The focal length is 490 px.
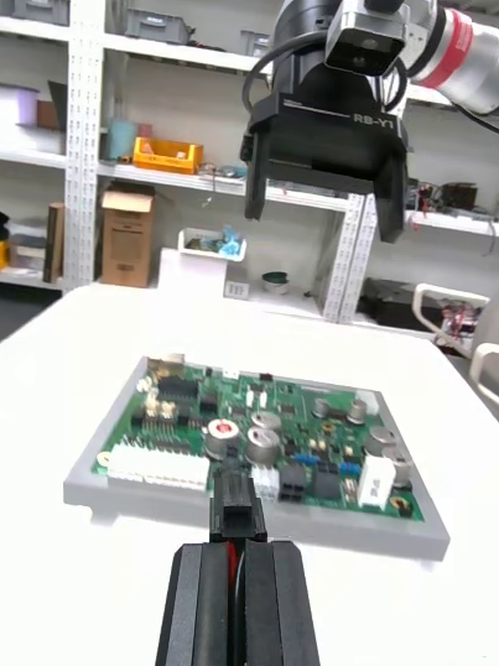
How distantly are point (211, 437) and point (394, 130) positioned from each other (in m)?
0.244

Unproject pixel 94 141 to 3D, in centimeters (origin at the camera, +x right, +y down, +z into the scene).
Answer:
(-71.5, -88.6, 224.3)

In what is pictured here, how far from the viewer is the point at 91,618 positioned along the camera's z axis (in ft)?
1.096

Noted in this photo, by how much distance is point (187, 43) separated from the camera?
223.8cm

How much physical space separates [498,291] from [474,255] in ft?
4.667

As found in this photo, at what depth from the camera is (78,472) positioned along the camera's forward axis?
0.848ft

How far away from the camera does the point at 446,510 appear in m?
0.496

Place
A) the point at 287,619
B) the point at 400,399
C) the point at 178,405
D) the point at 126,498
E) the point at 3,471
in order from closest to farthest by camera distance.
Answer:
the point at 287,619, the point at 126,498, the point at 178,405, the point at 3,471, the point at 400,399

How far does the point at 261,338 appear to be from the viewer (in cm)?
88.6

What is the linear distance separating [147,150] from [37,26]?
67.4 cm

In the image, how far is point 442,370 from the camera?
86.1cm

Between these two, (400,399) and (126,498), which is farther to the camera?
(400,399)

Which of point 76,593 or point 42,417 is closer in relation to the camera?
point 76,593

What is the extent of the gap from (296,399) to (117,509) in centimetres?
16.3

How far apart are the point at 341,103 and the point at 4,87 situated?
239.6 cm

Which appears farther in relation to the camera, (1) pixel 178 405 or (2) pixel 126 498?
(1) pixel 178 405

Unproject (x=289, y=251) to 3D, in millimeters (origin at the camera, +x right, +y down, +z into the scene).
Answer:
(214, -440, 2640)

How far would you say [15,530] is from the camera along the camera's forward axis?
39.5 cm

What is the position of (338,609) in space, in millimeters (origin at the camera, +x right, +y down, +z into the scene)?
(52, 161, 279)

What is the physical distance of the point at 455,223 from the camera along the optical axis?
2.355m

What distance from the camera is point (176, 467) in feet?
0.867

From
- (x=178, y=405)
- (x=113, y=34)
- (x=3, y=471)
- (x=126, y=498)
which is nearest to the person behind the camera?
(x=126, y=498)

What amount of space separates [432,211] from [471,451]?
2099 millimetres
